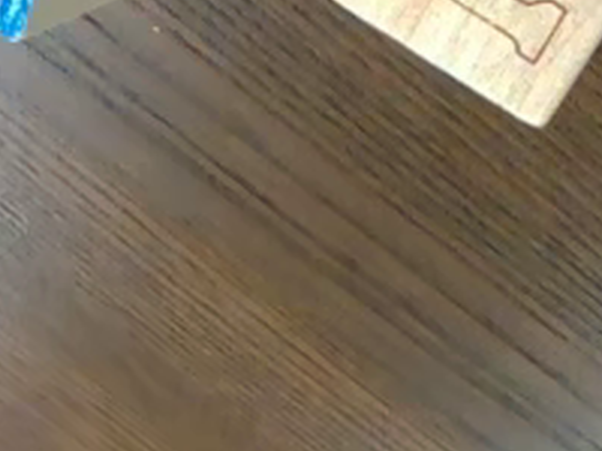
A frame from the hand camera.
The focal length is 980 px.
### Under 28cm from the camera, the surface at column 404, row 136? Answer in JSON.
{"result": true}

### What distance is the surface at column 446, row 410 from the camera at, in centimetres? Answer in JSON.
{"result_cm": 17.6}

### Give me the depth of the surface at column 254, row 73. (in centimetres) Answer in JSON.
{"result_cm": 16.1}

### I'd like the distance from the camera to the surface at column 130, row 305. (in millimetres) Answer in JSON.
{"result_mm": 195}

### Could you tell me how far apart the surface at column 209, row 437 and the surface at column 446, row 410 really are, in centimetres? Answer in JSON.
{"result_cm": 5.2}

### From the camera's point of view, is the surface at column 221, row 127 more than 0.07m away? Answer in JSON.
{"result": true}

